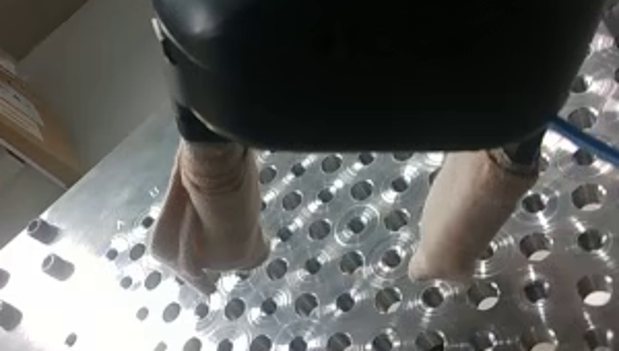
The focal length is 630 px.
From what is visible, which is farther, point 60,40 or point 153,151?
point 60,40

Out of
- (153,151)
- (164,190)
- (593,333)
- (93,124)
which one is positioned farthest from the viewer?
(93,124)

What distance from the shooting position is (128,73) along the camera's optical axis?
1821 mm

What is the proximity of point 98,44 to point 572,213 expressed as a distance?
80.52 inches

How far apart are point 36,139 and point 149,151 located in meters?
1.27

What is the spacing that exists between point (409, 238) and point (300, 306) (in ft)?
0.14

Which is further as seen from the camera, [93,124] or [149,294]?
[93,124]

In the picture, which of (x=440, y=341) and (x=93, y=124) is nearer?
(x=440, y=341)

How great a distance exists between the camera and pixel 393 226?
0.665ft

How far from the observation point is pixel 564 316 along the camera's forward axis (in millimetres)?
160

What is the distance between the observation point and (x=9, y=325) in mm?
266

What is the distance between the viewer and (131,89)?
1753 mm

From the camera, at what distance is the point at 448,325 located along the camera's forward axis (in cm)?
17.3

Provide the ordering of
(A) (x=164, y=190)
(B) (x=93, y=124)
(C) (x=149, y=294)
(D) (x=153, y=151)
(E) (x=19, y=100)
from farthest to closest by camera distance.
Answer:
(B) (x=93, y=124)
(E) (x=19, y=100)
(D) (x=153, y=151)
(A) (x=164, y=190)
(C) (x=149, y=294)

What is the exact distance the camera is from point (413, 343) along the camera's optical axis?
17.5cm

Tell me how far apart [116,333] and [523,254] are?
15.0 centimetres

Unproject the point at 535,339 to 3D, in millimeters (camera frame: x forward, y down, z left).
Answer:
(160, 42, -58)

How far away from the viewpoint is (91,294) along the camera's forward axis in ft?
0.83

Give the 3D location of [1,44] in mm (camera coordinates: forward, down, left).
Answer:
(2180, -446, 1054)

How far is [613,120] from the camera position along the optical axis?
0.19 metres

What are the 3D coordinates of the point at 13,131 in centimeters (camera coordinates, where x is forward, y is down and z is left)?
(136.4, -9.5, 63.8)

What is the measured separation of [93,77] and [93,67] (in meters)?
0.06

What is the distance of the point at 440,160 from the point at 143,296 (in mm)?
123
